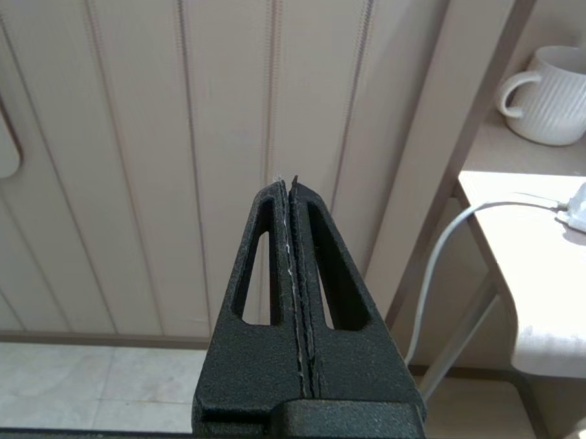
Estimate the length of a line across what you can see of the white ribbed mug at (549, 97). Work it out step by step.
Actual span ≈ 13.4 cm
Opposite edges: (525, 137), (580, 49)
Apparent span = √((580 - 525)² + (137 - 49)²) = 104 px
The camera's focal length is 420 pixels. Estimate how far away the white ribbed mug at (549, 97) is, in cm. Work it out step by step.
Depth = focal length × actual span / apparent span = 420 × 13.4 / 104 = 54.1 cm
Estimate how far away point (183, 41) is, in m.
0.504
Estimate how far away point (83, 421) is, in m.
0.968
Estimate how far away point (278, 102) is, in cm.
55.1
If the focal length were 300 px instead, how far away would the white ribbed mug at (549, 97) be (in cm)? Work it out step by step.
Depth = focal length × actual span / apparent span = 300 × 13.4 / 104 = 38.7 cm
